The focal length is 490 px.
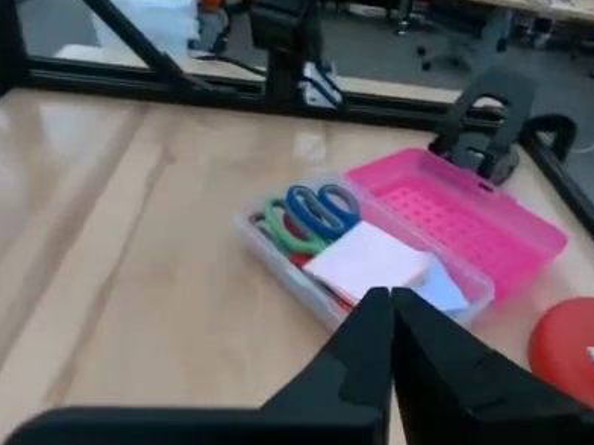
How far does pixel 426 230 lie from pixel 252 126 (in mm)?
287

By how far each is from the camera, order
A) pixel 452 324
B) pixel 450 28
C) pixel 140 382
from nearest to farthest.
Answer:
1. pixel 452 324
2. pixel 140 382
3. pixel 450 28

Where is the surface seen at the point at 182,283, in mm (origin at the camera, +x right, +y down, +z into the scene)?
(-94, 51, 418)

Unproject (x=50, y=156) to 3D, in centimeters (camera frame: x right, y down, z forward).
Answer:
(-26.5, -7.2, 55.4)

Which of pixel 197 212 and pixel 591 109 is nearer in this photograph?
pixel 197 212

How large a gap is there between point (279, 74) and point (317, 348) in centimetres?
42.6

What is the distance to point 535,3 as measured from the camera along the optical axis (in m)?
2.188

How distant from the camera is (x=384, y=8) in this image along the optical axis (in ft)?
13.345

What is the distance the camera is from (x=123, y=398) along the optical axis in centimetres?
33.0

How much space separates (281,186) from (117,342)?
25.2 centimetres

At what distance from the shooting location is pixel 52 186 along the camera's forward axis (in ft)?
1.677

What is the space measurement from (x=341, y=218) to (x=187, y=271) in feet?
0.470

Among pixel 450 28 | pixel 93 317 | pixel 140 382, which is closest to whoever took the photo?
pixel 140 382

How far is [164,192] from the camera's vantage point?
52.0cm

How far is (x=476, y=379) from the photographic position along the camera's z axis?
0.063 metres

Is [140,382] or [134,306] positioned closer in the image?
[140,382]

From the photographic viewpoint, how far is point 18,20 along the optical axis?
2.107 ft

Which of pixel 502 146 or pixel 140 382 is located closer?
pixel 140 382

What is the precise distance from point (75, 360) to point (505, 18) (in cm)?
314.4

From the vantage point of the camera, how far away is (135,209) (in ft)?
1.622

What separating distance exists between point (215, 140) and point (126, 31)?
183mm

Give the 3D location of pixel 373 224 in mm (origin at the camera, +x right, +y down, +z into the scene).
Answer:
(74, 2, 467)

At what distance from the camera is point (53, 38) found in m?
2.693
